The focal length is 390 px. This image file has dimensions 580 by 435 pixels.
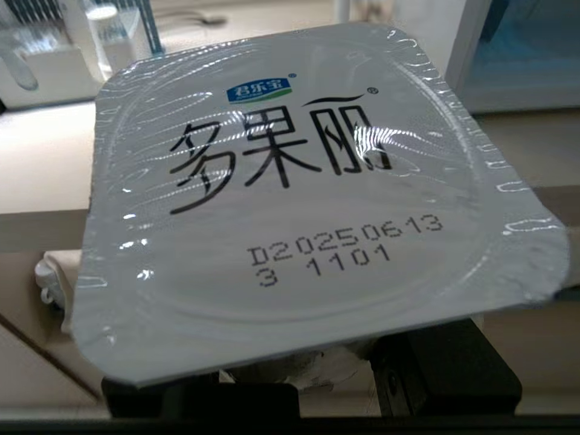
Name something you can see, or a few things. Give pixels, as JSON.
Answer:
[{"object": "cup", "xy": [312, 199]}]

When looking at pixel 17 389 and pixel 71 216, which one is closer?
pixel 71 216

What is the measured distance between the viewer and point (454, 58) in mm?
542

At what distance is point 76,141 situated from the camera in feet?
2.06

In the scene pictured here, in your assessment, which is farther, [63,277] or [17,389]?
[17,389]

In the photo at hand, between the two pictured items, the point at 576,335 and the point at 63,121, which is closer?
the point at 63,121

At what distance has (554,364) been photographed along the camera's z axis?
1.04 meters

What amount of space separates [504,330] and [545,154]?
51.1 cm

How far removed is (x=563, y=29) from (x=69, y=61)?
0.83 meters

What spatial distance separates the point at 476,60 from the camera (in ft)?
2.08

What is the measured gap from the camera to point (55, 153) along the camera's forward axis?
60.8 cm

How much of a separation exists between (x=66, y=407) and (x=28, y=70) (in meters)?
1.04

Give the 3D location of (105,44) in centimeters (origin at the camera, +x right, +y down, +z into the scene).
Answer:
(-31.6, -29.7, 64.6)

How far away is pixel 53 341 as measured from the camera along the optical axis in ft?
2.98

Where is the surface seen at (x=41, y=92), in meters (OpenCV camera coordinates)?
(-0.460, -0.232, 0.686)

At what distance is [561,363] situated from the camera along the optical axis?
1035 millimetres

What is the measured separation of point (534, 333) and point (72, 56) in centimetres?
109.9

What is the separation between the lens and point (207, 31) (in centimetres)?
89.8
